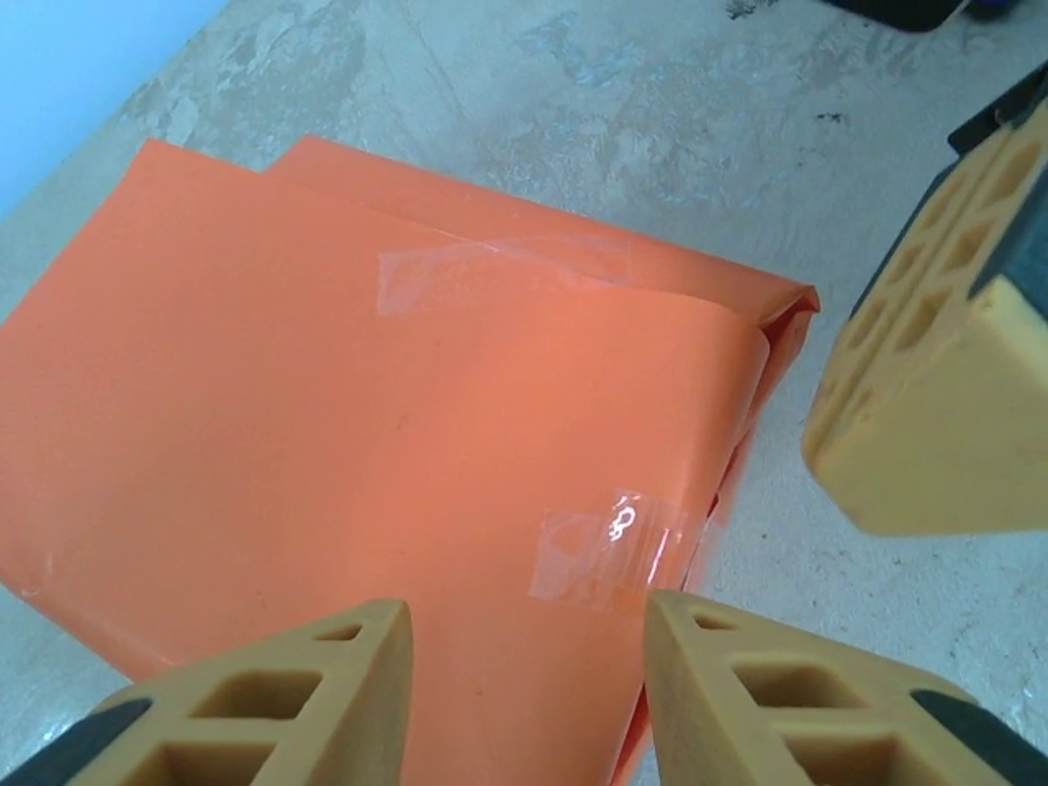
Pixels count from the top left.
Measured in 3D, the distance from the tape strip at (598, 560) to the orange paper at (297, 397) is 85 mm.
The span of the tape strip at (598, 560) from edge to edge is 30 mm.
